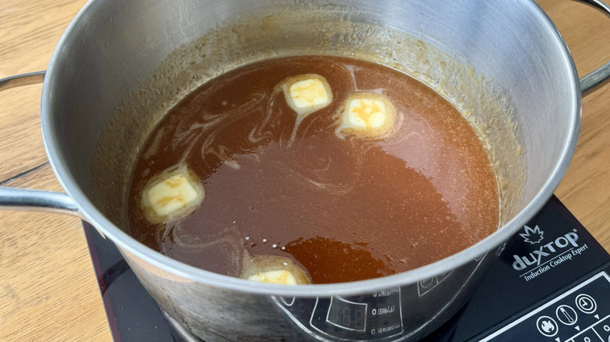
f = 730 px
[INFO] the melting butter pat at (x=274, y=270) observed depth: 0.348 m
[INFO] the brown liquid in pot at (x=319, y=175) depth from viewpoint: 0.387 m
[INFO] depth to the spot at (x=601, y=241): 0.346 m
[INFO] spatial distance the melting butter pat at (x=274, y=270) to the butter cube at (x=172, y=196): 0.071 m
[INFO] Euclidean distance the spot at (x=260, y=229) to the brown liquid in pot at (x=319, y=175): 0.047 m
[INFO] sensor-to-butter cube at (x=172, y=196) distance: 0.377 m
